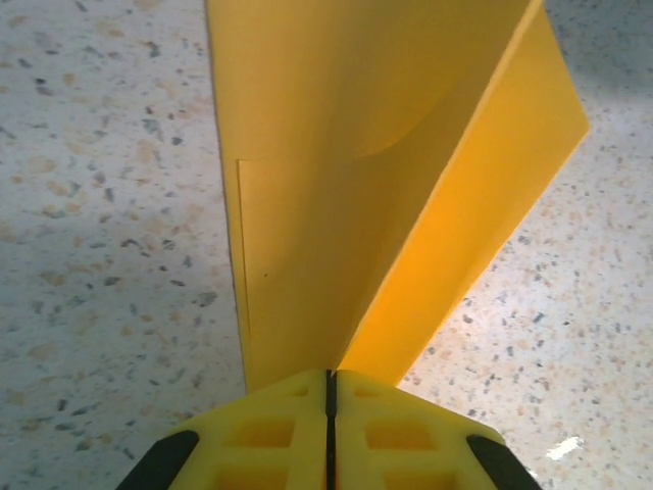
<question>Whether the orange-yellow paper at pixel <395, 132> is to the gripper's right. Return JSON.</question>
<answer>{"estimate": true}</answer>
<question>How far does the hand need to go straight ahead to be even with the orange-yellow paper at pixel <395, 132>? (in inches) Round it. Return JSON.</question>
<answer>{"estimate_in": 2}</answer>
